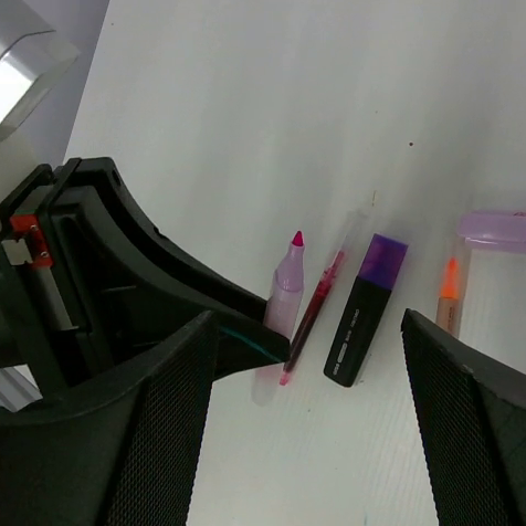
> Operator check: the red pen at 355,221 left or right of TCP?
That's right.
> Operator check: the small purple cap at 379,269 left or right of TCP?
That's right.
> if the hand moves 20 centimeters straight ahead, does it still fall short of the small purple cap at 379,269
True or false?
false
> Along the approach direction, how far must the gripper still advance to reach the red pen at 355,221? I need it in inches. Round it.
Approx. 6 inches.
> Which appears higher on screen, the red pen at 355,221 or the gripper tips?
The red pen at 355,221 is higher in the image.
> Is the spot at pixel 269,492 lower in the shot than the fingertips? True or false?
True.
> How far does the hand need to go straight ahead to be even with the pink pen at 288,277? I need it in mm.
About 44 millimeters.
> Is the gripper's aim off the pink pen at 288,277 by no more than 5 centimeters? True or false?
true
